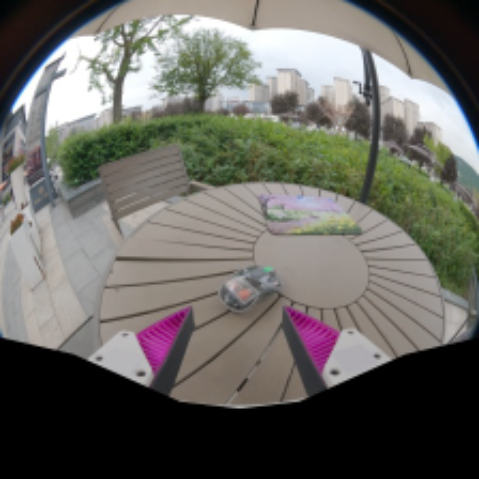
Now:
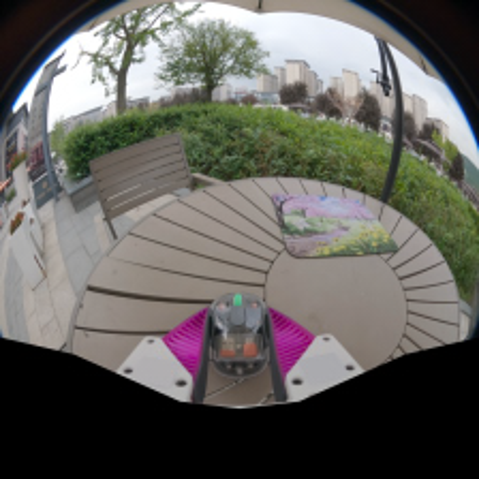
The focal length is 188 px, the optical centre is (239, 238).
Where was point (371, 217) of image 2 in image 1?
[340, 210]
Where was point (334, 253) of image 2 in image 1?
[304, 232]
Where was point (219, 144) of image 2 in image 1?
[211, 154]
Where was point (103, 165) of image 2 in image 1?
[111, 170]
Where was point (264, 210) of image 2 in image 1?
[251, 205]
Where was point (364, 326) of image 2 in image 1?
[328, 278]
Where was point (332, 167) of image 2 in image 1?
[317, 175]
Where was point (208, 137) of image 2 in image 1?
[201, 148]
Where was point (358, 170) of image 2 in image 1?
[342, 176]
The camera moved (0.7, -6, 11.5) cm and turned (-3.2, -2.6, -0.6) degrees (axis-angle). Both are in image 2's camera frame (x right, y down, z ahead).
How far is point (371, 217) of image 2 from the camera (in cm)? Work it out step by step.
Same point in image 1: (340, 210)
Lens distortion: too large to triangulate
Depth by eye: about 38.8 cm
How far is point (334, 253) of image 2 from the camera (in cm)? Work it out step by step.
Same point in image 1: (304, 232)
Lens distortion: too large to triangulate
Depth by eye: about 29.1 cm
